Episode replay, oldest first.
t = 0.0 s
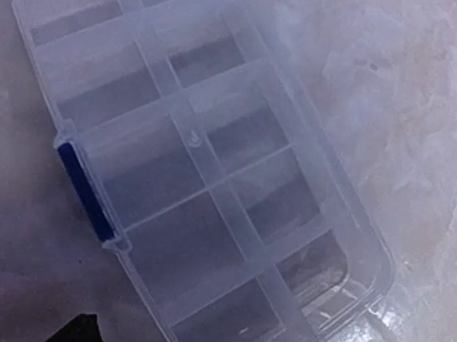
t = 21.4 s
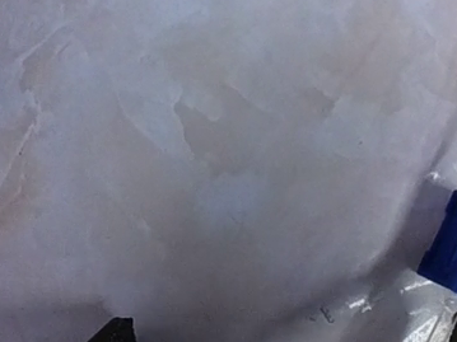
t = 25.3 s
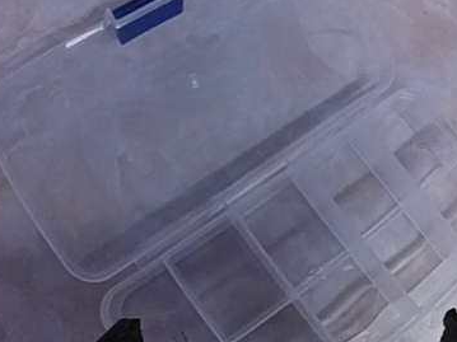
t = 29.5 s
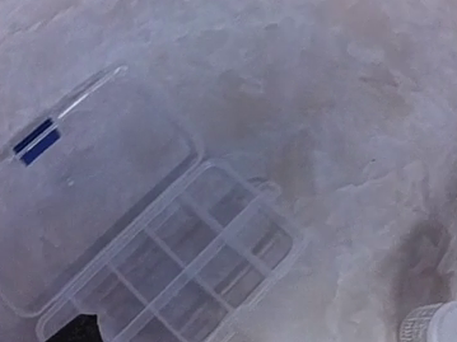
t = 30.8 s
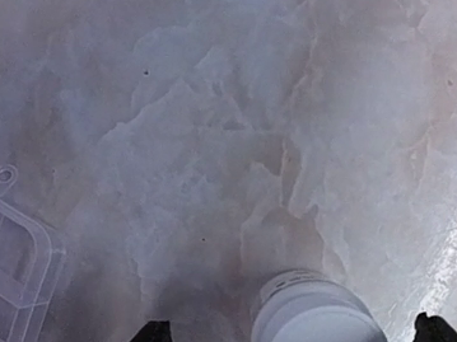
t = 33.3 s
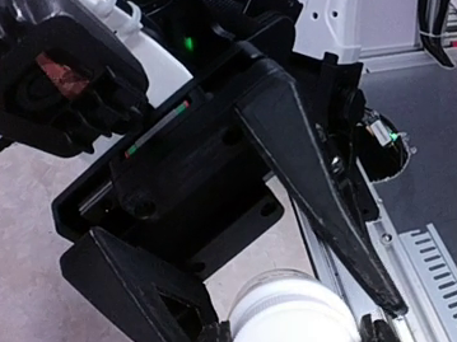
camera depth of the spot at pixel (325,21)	13.7 in
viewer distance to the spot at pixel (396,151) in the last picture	19.7 in
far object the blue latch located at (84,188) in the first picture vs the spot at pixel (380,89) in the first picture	the spot at pixel (380,89) in the first picture
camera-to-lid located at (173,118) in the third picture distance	6.1 in
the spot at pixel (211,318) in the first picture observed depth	5.1 in
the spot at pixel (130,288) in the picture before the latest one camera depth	6.1 in
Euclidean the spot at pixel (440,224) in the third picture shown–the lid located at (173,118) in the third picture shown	4.1 in
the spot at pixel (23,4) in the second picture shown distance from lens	4.3 in
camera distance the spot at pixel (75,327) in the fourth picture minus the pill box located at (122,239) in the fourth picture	-5.3 in
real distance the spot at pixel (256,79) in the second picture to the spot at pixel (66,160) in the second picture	2.1 in
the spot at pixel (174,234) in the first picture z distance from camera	5.1 in
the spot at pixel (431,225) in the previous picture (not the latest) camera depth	6.0 in
